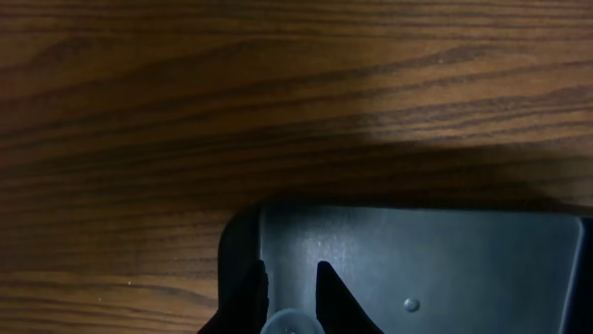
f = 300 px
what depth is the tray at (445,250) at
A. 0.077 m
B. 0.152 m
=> B.
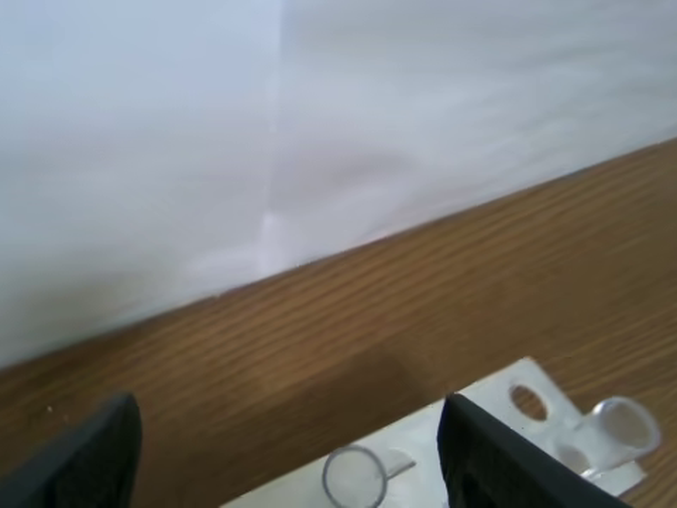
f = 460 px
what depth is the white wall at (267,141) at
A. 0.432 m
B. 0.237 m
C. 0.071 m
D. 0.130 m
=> B.
